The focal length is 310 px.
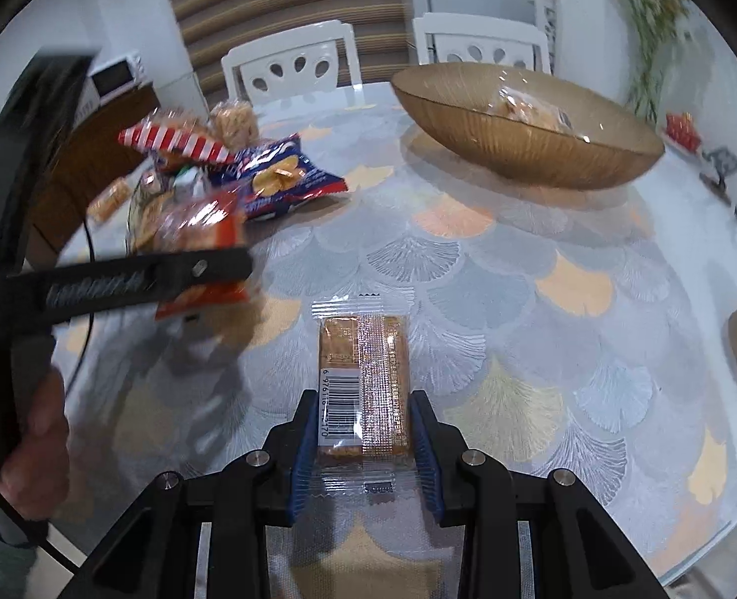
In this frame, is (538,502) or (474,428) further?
(474,428)

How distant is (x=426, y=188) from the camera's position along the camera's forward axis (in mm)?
225

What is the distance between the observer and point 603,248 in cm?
16.9

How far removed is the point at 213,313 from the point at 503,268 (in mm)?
177

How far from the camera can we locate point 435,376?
13.3cm

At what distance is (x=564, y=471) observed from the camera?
6.1 cm

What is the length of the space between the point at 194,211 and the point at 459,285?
0.158m

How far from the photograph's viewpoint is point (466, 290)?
161mm

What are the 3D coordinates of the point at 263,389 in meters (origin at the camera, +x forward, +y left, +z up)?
(0.139, 0.051, -0.043)

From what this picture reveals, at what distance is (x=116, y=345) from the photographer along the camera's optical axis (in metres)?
0.169

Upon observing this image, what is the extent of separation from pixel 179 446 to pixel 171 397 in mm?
31

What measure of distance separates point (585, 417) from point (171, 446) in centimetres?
20.6

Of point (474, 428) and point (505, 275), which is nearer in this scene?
point (474, 428)

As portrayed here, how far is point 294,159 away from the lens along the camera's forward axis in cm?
21.5

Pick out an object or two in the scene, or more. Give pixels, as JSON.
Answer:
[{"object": "small clear-wrapped cracker bar", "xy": [364, 372]}]

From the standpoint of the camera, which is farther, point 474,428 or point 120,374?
point 120,374

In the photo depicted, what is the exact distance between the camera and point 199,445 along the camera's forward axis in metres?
0.122

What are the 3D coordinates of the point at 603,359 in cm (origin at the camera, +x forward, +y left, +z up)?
(12.4, -12.3, -2.9)
